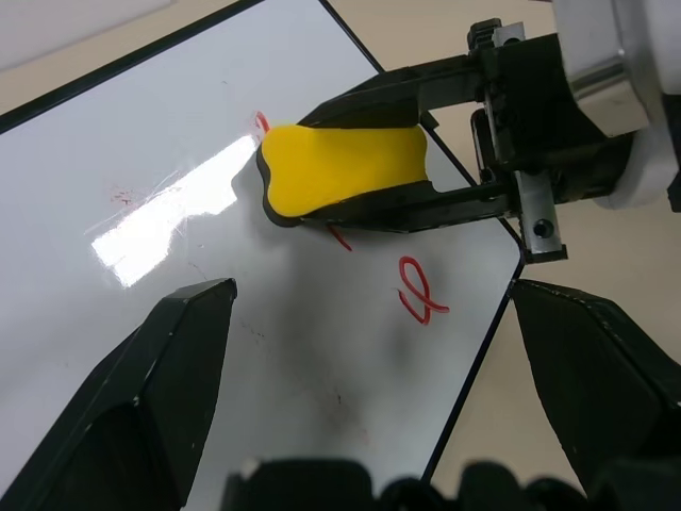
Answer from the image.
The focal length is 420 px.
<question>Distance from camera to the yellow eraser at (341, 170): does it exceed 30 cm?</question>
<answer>No.</answer>
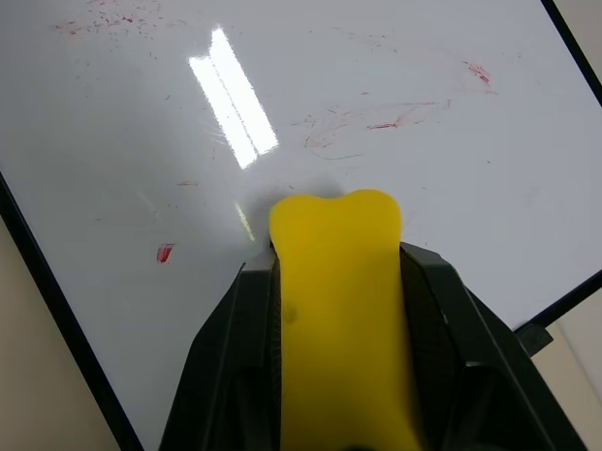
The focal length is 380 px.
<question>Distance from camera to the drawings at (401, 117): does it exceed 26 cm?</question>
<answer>No.</answer>
